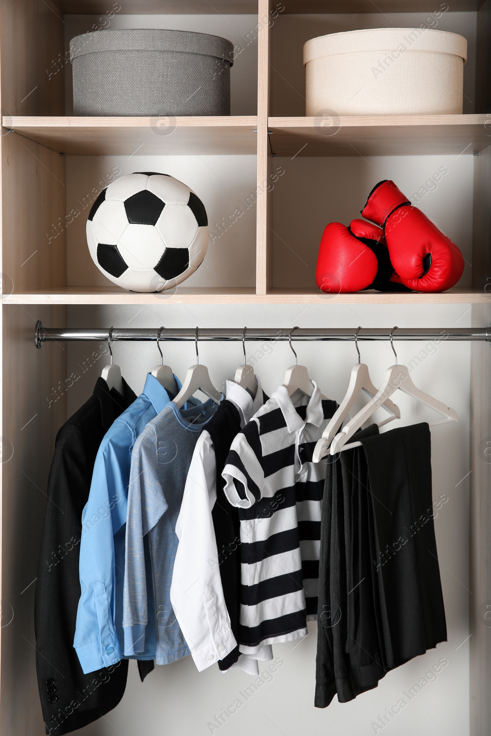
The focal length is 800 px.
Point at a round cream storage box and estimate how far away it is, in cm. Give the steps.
Position in the image: (384, 72)
Edge pixels: (306, 75), (462, 69)
Apparent size = √((462 − 306)² + (75 − 69)²) = 156 px
Real size ≈ 27.3 cm
Distance = focal length × real size ÷ apparent size = 800 × 27.3 ÷ 156 = 140.0 cm
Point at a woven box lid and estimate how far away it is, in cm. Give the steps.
Position in the image: (151, 43)
Edge pixels: (70, 41), (232, 44)
Apparent size = √((232 − 70)² + (44 − 41)²) = 162 px
Real size ≈ 28.4 cm
Distance = focal length × real size ÷ apparent size = 800 × 28.4 ÷ 162 = 140.2 cm
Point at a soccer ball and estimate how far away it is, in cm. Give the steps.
Position in the image: (148, 232)
Edge pixels: (87, 233), (207, 230)
Apparent size = √((207 − 87)² + (233 − 230)²) = 120 px
Real size ≈ 21.0 cm
Distance = focal length × real size ÷ apparent size = 800 × 21.0 ÷ 120 = 140.0 cm
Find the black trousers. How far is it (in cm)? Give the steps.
Position in the image: (377, 563)
Edge pixels: (359, 693), (392, 431)
Apparent size = √((392 − 359)² + (693 − 431)²) = 264 px
Real size ≈ 48.2 cm
Distance = focal length × real size ÷ apparent size = 800 × 48.2 ÷ 264 = 146.1 cm
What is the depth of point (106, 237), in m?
1.41
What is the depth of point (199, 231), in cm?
143.9
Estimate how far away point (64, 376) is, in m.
1.75
